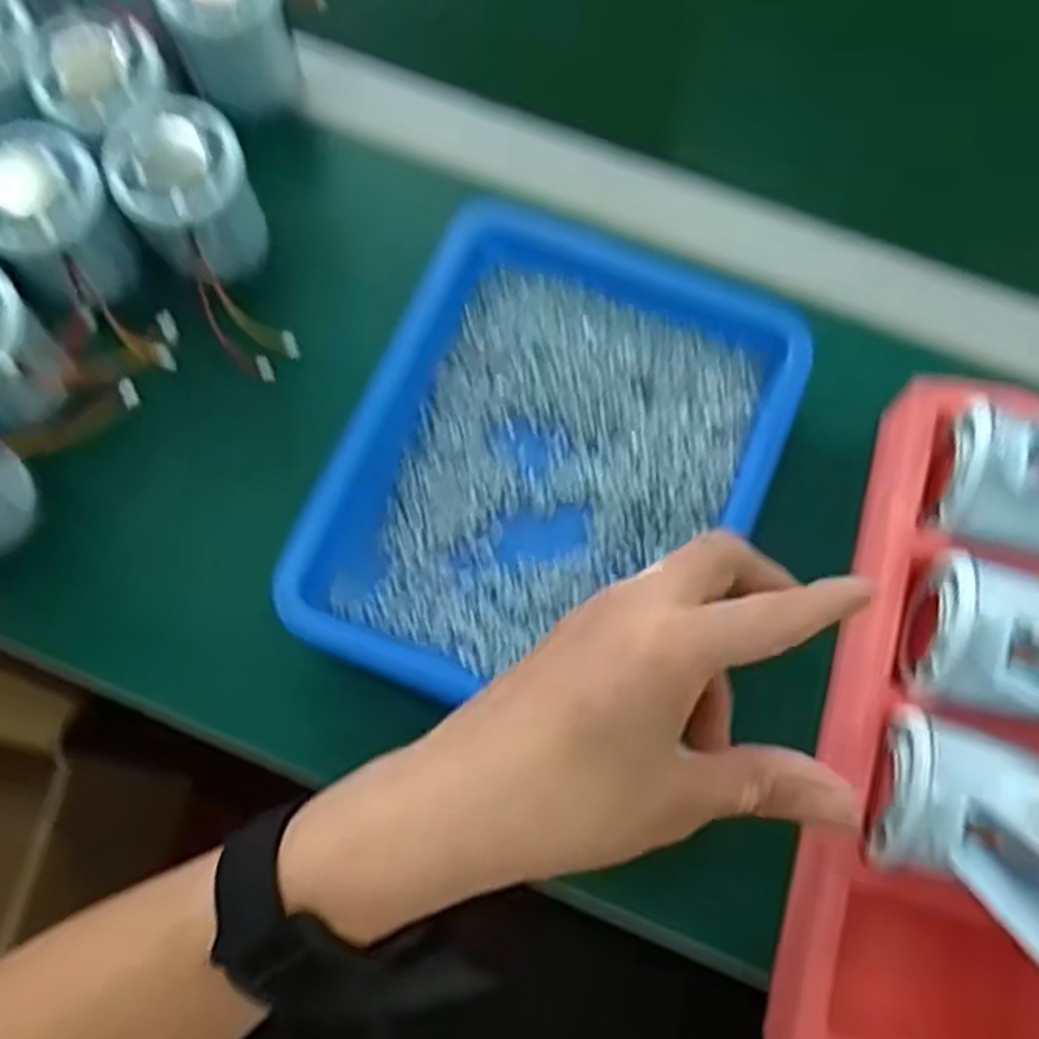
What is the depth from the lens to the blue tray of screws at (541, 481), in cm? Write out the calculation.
Edges: (660, 258), (436, 700)
Physical span across the view ≈ 22.2 cm
Span in the image = sqrt((660 - 436)^2 + (700 - 258)^2) = 496 px
Focal length ≈ 910 px
Depth = focal length * physical span / span in the image = 910 * 22.2 / 496 = 40.7 cm
